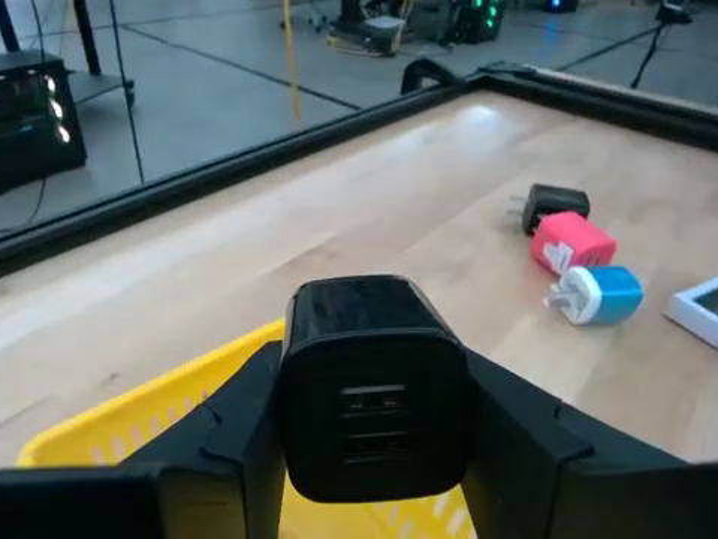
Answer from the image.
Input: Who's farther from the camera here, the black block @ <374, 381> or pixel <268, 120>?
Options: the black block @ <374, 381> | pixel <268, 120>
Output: pixel <268, 120>
